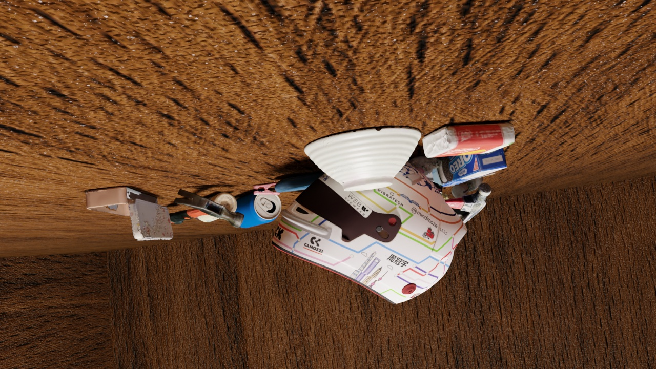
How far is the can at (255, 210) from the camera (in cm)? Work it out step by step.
Endpoints: (235, 210), (281, 210)
Real size ≈ 11.0 cm
Apparent size = 281 − 235 = 46 px
Focal length ≈ 470 px
Distance from the camera = focal length × real size / apparent size = 470 × 11.0 / 46 = 112.4 cm
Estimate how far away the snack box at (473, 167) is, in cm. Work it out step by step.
Endpoints: (430, 174), (505, 160)
Real size ≈ 14.9 cm
Apparent size = √((505 − 430)² + (174 − 160)²) = 76 px
Distance from the camera = focal length × real size / apparent size = 470 × 14.9 / 76 = 92.1 cm
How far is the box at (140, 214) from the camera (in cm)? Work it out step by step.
Endpoints: (92, 189), (170, 239)
Real size ≈ 18.1 cm
Apparent size = √((170 − 92)² + (239 − 189)²) = 93 px
Distance from the camera = focal length × real size / apparent size = 470 × 18.1 / 93 = 91.5 cm
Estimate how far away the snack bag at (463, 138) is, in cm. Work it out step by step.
Endpoints: (422, 142), (514, 135)
Real size ≈ 13.9 cm
Apparent size = √((514 − 422)² + (142 − 135)²) = 92 px
Distance from the camera = focal length × real size / apparent size = 470 × 13.9 / 92 = 71.0 cm
